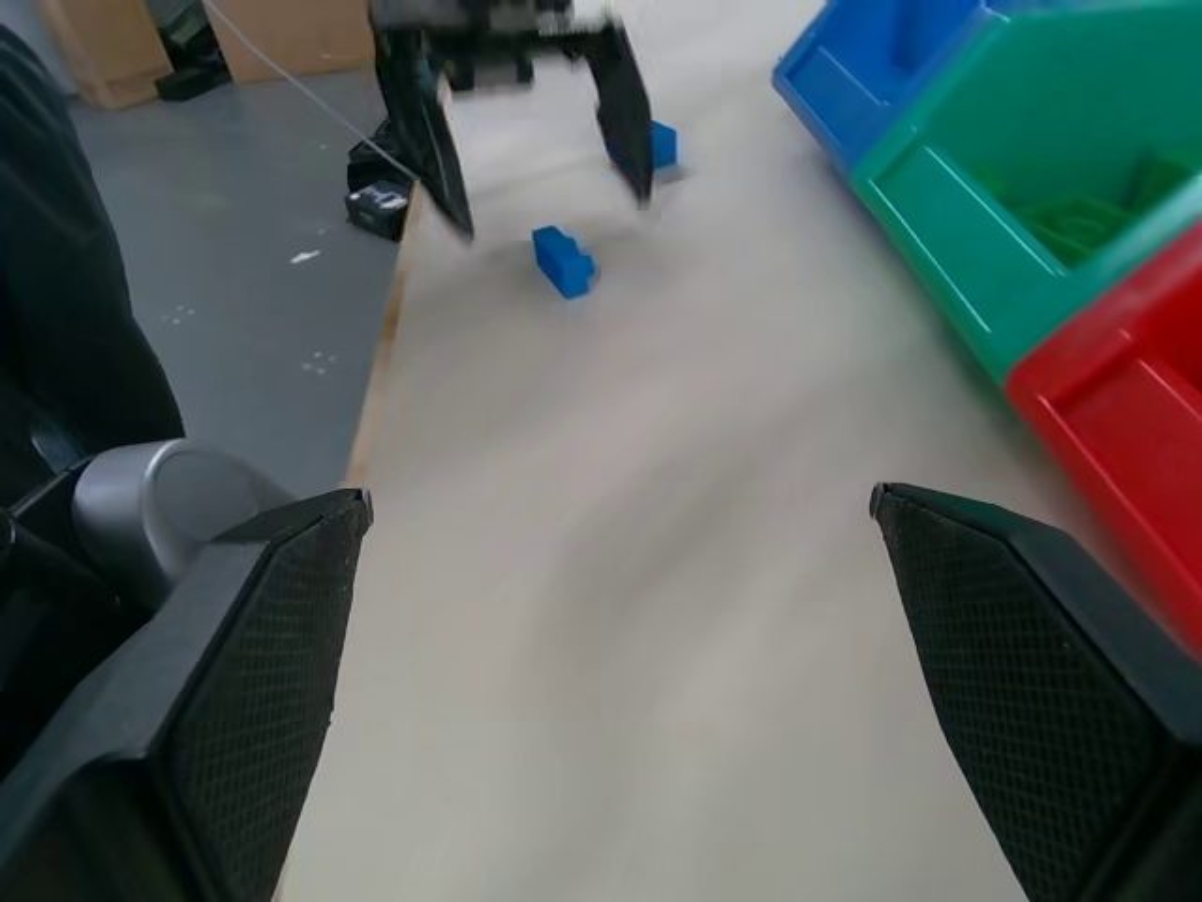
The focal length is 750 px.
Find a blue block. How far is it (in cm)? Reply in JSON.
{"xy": [566, 264], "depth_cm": 27.2}
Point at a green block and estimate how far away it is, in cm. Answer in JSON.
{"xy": [1020, 226], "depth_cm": 20.0}
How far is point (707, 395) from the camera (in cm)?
23.4
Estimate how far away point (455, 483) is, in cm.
21.5
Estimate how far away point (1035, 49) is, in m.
0.236
